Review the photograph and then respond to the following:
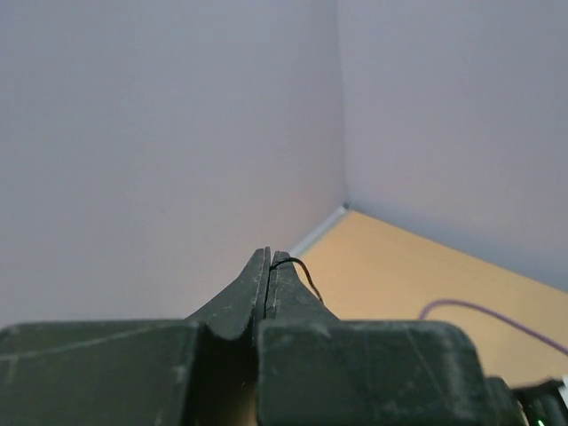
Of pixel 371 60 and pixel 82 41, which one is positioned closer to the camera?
pixel 82 41

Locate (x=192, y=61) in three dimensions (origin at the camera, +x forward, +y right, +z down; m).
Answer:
(0.544, -0.149, -0.246)

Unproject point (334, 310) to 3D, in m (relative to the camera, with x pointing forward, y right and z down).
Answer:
(0.785, 0.108, 0.209)

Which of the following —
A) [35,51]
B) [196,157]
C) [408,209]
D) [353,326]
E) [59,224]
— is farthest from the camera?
[408,209]

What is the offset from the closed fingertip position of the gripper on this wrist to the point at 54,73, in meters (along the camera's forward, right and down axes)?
(0.272, -0.279, -0.194)

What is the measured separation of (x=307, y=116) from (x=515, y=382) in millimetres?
662

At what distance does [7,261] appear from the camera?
456 millimetres

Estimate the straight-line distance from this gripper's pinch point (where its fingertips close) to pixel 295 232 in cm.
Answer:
78.2

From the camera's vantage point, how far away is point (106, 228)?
541mm

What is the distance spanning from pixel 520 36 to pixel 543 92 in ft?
0.339

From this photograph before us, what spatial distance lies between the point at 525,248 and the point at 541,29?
446mm

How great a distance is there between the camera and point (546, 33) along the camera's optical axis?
1.785 feet

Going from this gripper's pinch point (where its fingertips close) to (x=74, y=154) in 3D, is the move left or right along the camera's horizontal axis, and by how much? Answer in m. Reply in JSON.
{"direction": "left", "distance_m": 0.284}

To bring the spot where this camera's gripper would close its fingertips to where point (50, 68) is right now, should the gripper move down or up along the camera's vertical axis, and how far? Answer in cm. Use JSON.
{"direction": "up", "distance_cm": 19.7}

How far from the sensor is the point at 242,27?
0.587 m

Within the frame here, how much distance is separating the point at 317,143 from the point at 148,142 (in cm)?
43.5

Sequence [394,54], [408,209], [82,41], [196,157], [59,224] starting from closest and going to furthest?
1. [82,41]
2. [59,224]
3. [196,157]
4. [394,54]
5. [408,209]

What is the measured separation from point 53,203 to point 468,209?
2.690 ft

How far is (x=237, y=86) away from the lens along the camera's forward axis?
625mm

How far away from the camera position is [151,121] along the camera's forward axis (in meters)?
0.532

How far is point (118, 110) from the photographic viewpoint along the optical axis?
0.492 metres

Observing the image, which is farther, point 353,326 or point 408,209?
point 408,209

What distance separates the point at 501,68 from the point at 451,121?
0.135 m

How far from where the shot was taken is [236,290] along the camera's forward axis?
98mm

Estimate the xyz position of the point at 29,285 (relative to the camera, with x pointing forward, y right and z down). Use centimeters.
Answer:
(48.7, -36.4, 9.6)

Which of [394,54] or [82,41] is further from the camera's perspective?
[394,54]

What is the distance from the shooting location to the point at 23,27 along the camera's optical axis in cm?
38.7
